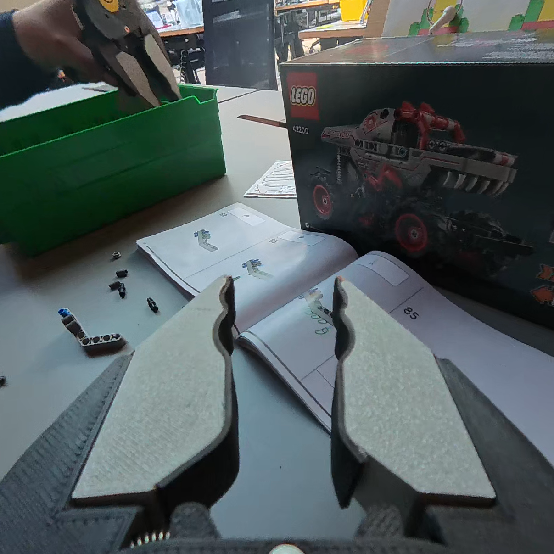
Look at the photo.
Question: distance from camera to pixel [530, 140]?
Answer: 18.7cm

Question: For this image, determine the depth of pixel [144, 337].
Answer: 28.1cm

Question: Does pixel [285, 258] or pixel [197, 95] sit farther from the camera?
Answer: pixel [197, 95]

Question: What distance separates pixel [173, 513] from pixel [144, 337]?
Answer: 23.6cm

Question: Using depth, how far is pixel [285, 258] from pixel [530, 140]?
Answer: 18.1cm

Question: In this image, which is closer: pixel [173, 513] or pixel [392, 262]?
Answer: pixel [173, 513]

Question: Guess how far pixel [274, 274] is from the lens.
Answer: 29.3cm

